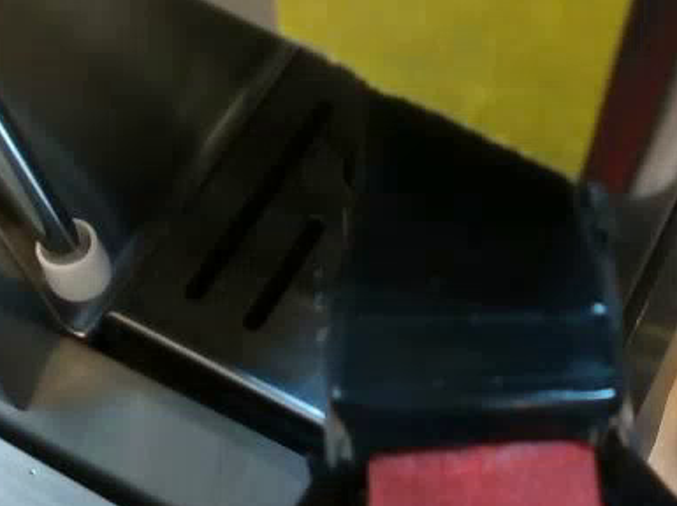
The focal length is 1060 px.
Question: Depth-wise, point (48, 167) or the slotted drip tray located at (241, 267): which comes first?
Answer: point (48, 167)

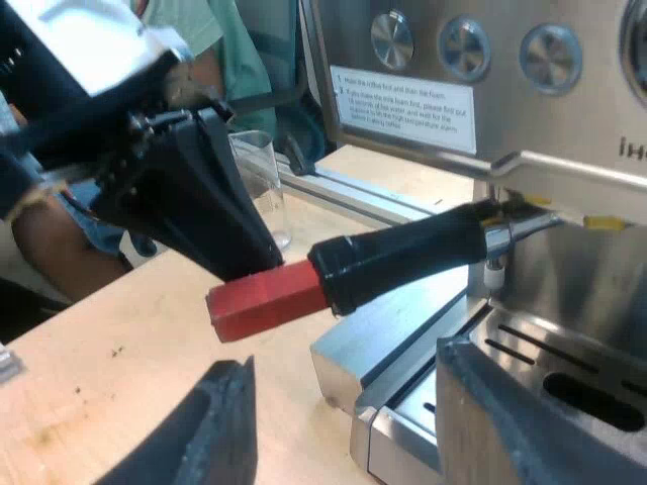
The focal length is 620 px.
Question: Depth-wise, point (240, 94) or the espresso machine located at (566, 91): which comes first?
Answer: espresso machine located at (566, 91)

